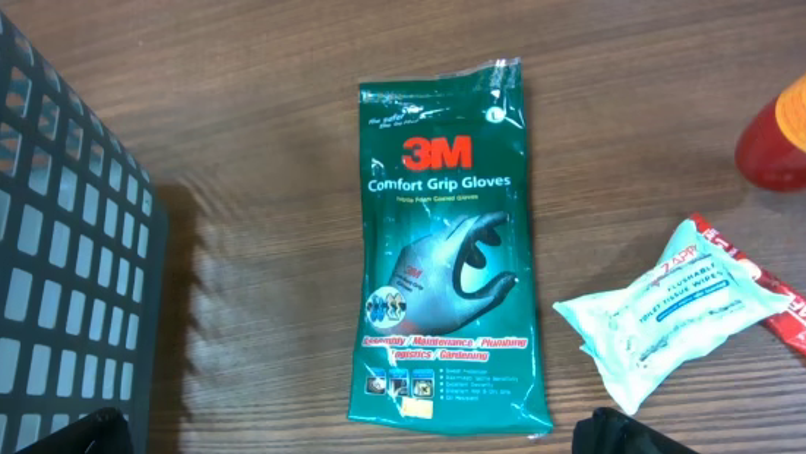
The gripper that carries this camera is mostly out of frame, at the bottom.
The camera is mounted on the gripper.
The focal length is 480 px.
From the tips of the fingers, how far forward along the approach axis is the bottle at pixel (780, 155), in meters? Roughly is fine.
0.24
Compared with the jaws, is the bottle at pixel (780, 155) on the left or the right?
right
